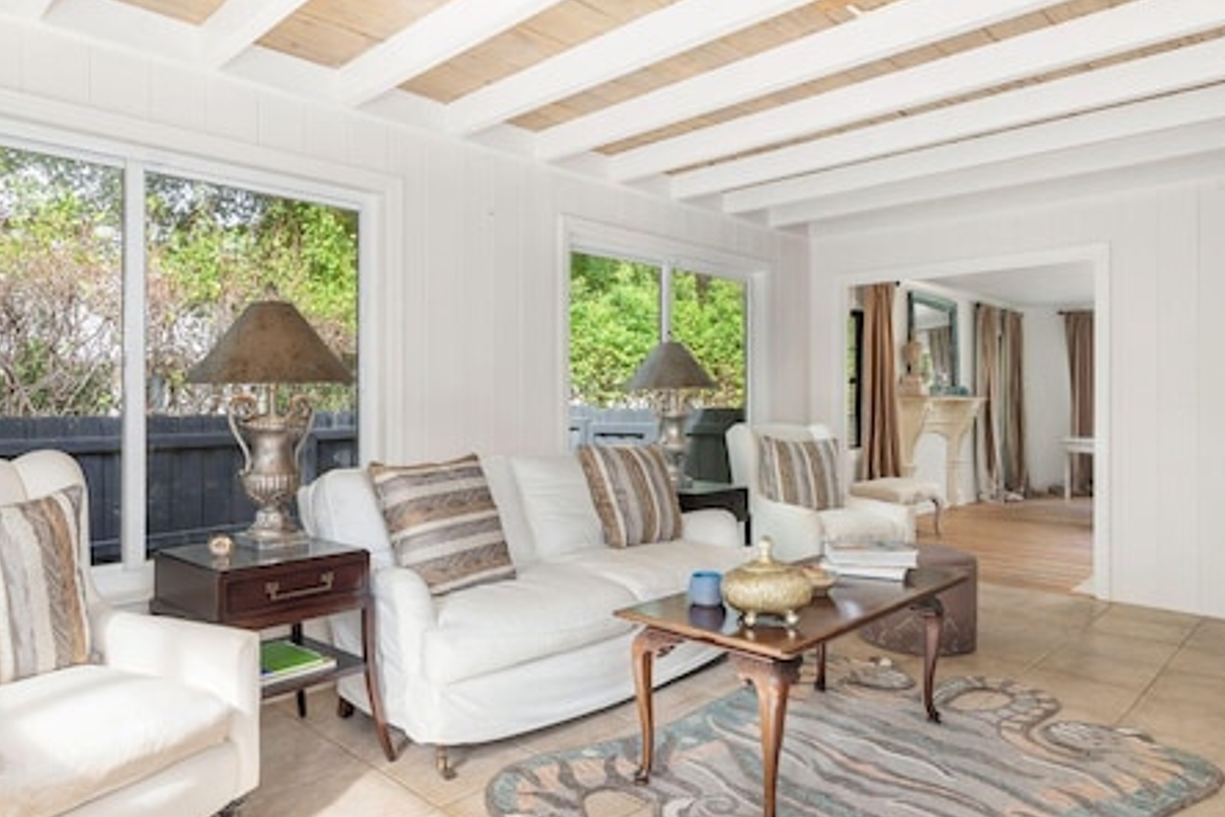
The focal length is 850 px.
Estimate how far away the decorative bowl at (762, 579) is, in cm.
239.9
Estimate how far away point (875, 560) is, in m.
3.04
